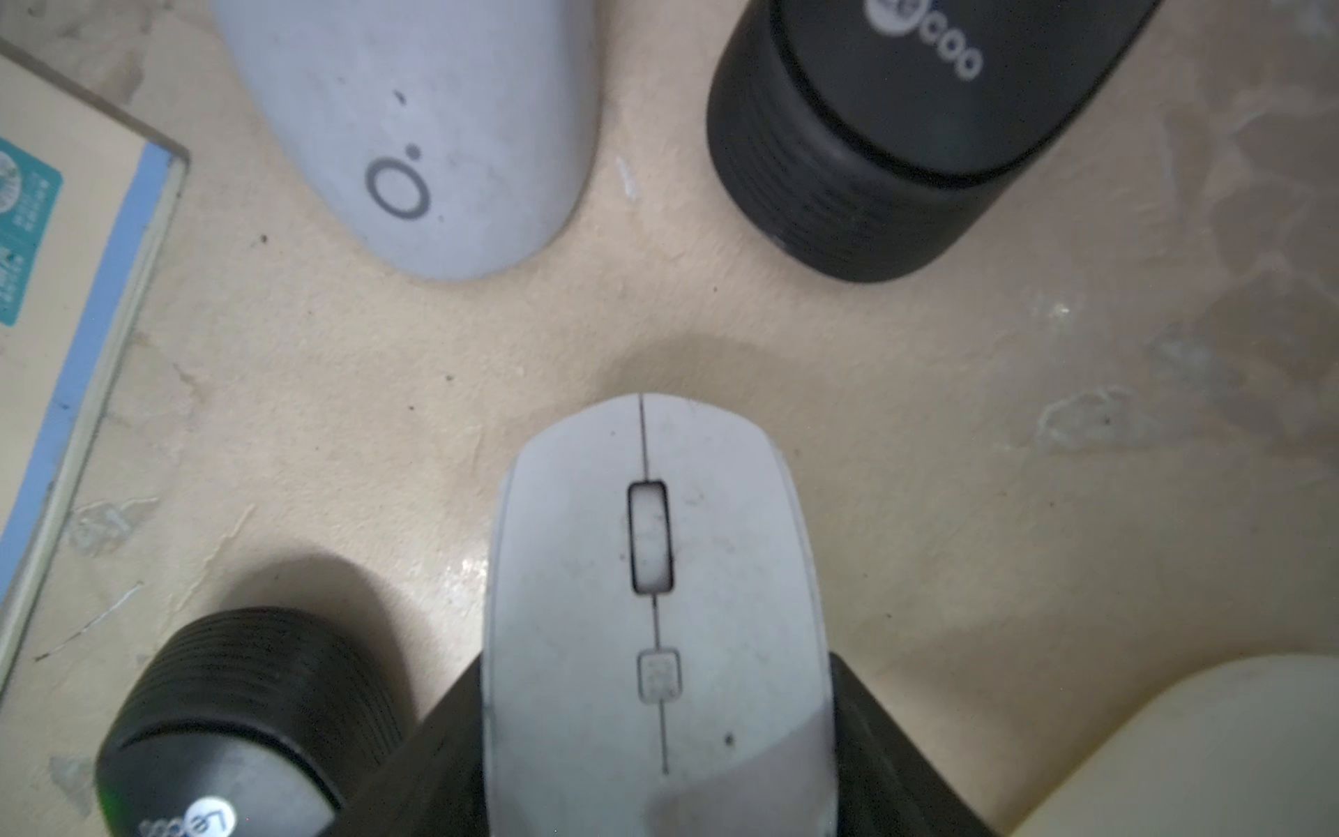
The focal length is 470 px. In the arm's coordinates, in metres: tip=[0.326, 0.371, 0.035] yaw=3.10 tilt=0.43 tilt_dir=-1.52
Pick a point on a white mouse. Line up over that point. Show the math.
White mouse: pixel (718, 757)
Spot straight below the gripper: (664, 682)
Offset right in the image: about 0.009 m
Offset up in the image: about 0.005 m (measured parallel to the ground, though from here the point appears below the landing spot)
Image right, in the arm's axes = (cos(yaw), sin(yaw)) = (cos(3.10), sin(3.10)) = (-0.999, 0.042)
Image up, in the arm's axes = (-sin(yaw), cos(yaw)) = (-0.042, -0.999)
Move = offset right * image right + offset up * image up = 0.009 * (-0.999, 0.042) + 0.005 * (-0.042, -0.999) = (-0.009, -0.005) m
Goal = tip + move = (0.326, 0.371) + (-0.009, -0.005) = (0.317, 0.366) m
Distance to move = sqrt((-0.009)^2 + (-0.005)^2) = 0.010 m
Lined up already (within 0.02 m)? 0.010 < 0.02, so yes
